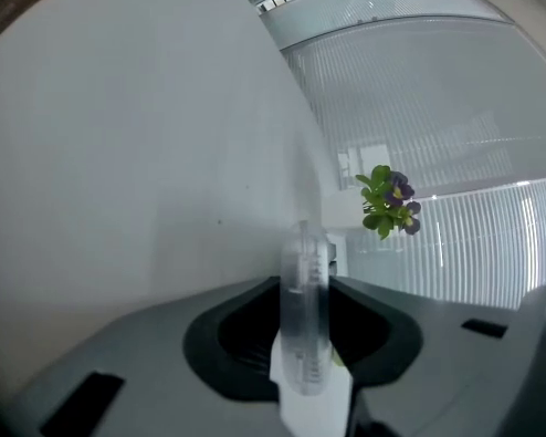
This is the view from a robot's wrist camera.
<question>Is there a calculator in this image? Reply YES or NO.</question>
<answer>NO.</answer>
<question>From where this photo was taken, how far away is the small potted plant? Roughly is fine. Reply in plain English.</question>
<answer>The depth at the small potted plant is 8 inches.</answer>
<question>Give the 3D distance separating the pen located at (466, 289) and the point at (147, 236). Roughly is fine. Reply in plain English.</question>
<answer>I don't see a pen.</answer>
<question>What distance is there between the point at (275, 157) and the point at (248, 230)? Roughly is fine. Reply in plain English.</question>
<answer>The point at (275, 157) and the point at (248, 230) are 3 inches apart.</answer>
